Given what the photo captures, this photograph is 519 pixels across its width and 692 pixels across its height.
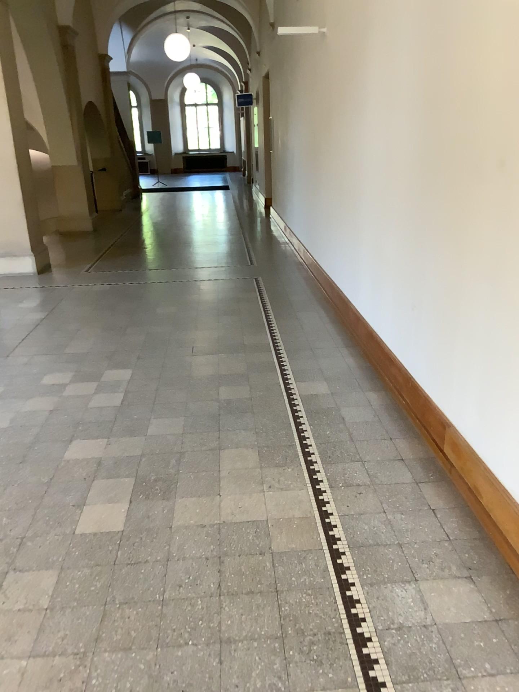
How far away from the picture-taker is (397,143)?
3318 mm

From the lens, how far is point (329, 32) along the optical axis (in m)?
4.82

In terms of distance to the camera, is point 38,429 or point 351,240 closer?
point 38,429

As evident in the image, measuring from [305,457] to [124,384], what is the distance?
4.88ft

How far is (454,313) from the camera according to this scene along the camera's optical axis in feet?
8.56

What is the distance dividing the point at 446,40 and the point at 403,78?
2.10 feet

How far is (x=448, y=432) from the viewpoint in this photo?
2.66 meters

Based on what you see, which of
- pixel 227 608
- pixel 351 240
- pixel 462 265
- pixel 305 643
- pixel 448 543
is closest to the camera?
pixel 305 643

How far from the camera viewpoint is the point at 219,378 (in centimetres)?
387

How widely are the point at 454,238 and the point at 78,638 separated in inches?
84.9

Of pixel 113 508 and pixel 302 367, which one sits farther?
pixel 302 367

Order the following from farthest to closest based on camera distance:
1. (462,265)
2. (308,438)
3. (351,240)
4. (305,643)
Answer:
(351,240) → (308,438) → (462,265) → (305,643)

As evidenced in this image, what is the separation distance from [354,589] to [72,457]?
1604mm

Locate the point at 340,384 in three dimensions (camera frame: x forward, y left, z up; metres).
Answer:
(3.75, -0.53, -0.30)

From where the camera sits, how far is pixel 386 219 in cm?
363

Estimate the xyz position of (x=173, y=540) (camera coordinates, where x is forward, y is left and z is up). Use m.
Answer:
(2.31, 0.34, -0.81)

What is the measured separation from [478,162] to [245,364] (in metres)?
2.22

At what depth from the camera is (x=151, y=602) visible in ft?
6.57

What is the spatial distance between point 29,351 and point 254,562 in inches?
118

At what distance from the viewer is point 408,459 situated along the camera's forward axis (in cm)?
284

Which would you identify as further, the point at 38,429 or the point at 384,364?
the point at 384,364

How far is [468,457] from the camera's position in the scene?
2.47 metres

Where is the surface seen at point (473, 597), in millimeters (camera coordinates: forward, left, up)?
(1986, -739, -892)
